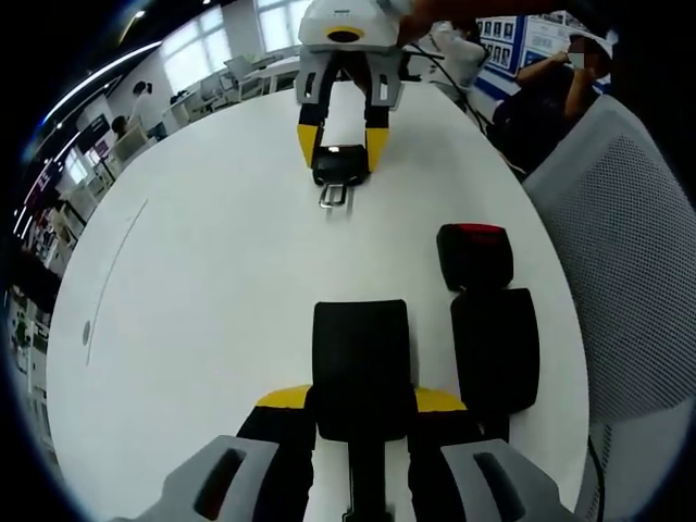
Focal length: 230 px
Operator: What's the straight distance from the spot at <397, 159> over to the spot at <397, 175>, in centimetres? A rough figure will do.
Robot: ~3 cm
Operator: Depth to the spot at <397, 175>, please. I need it in centimetres. A rough figure will do.
Robot: ~22 cm
Operator: The spot at <397, 159> is how far from the camera, in centimetres? A rough figure will do.
Robot: ~23 cm
Operator: What's the depth to the spot at <334, 348>, in centimetres? A rough figure will do.
Robot: ~11 cm
Operator: Let me know the depth of the spot at <404, 179>. I need it in centimetres. A rough figure will do.
Robot: ~21 cm
Operator: what is distance of the spot at <410, 98> to the camera
I need it in centimetres. A rough figure will do.
Robot: ~34 cm
Operator: What's the distance from my viewpoint to the spot at <535, 266>, in centimetres? A rough figure will do.
Robot: ~16 cm
Operator: Find the distance between the spot at <210, 259> and the camera. I need it in centimetres. A rough figure will do.
Robot: ~18 cm
